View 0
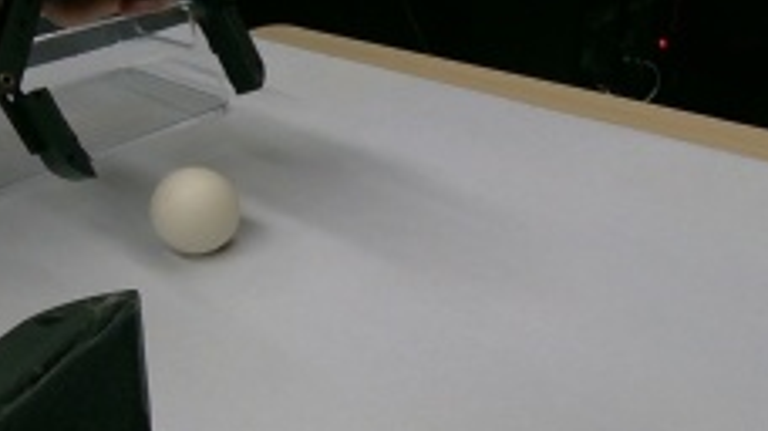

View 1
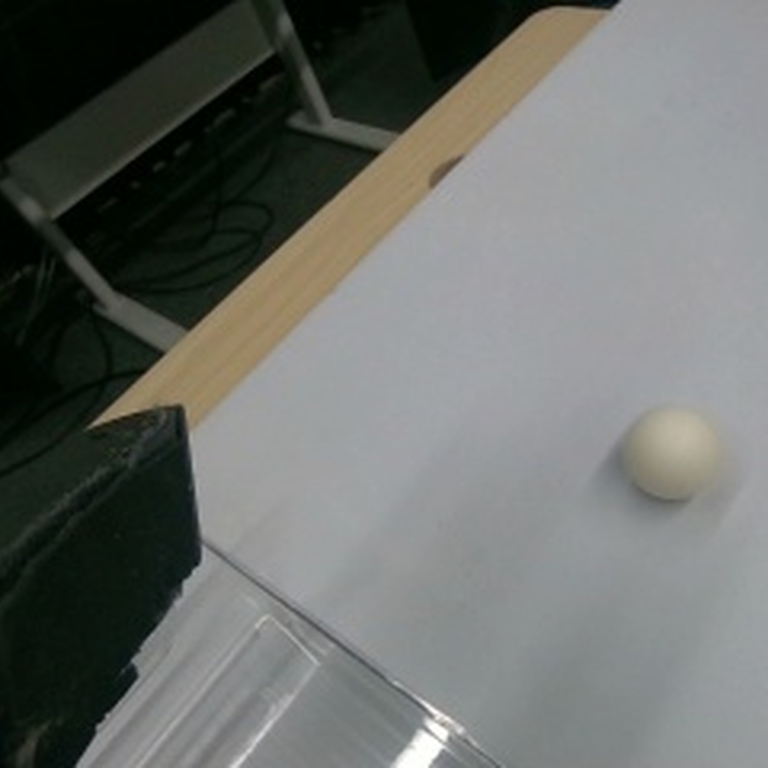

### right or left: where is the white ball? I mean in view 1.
right

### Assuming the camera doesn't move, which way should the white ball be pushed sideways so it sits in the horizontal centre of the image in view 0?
right

